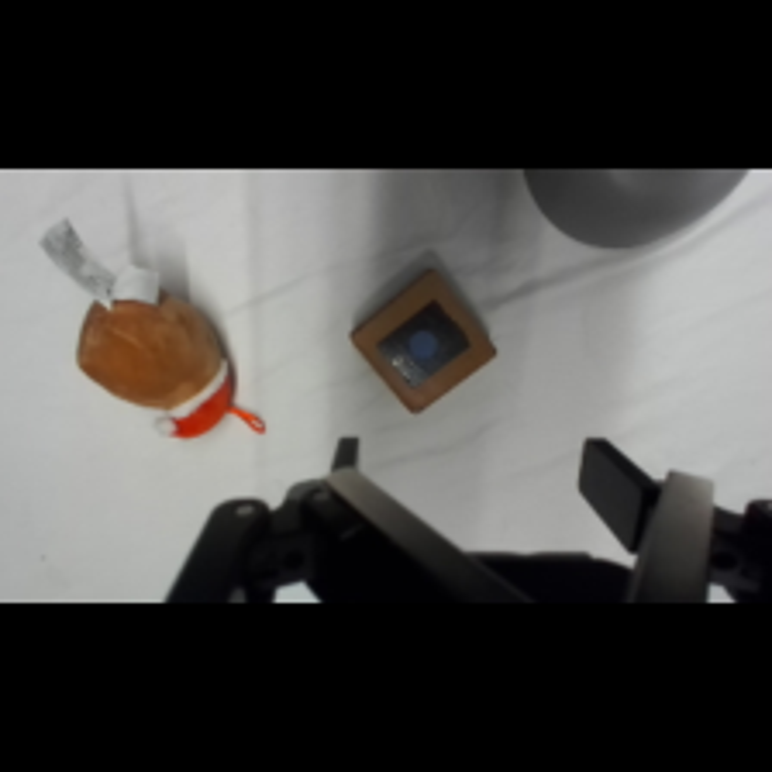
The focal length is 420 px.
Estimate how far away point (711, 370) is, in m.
0.38
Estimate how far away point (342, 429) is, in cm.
39.5
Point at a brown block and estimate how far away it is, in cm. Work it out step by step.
Position in the image: (425, 342)
Endpoints: (393, 303), (457, 385)
Size in the image = √((457 − 393)² + (385 − 303)²) = 104 px
Actual size ≈ 8.5 cm
Distance = focal length × actual size ÷ size in the image = 420 × 8.5 ÷ 104 = 34.3 cm
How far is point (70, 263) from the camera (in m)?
0.27
